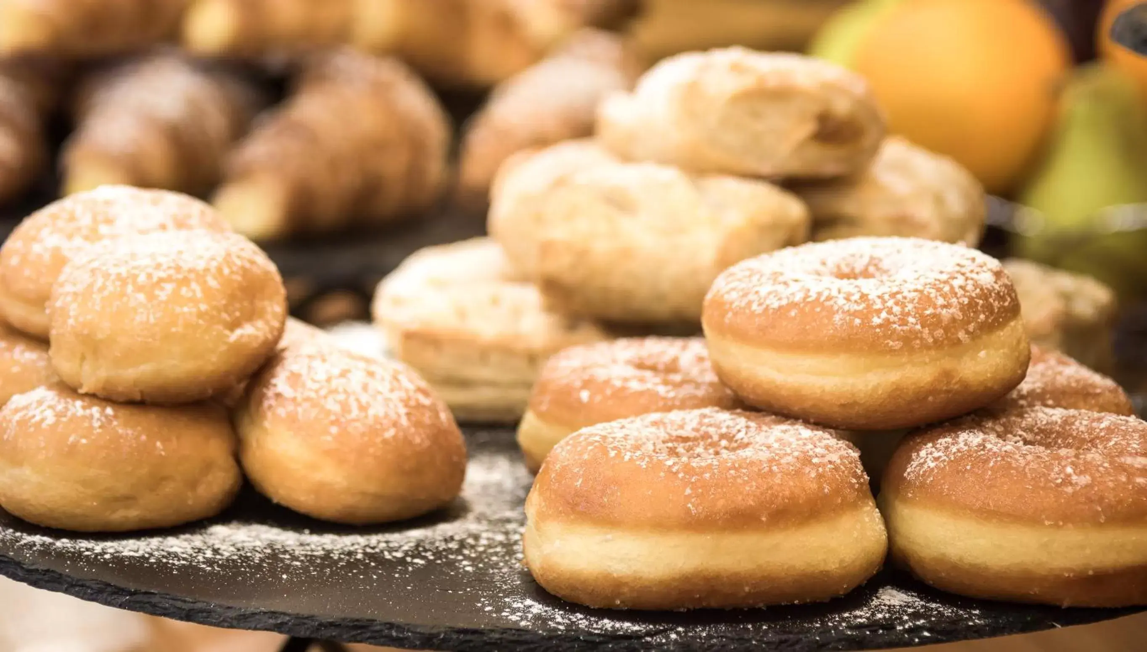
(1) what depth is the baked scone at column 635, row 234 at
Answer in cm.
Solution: 52.0
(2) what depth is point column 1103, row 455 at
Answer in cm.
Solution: 41.4
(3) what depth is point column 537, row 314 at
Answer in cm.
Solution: 55.0
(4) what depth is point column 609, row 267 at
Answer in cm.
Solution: 52.2
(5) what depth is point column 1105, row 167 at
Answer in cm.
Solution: 69.1
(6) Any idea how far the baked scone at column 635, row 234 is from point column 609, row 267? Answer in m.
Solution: 0.012
